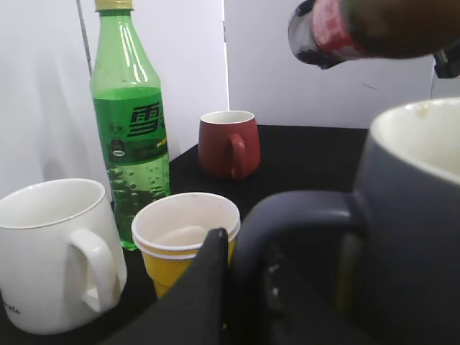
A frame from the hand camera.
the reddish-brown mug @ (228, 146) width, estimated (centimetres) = 8.6
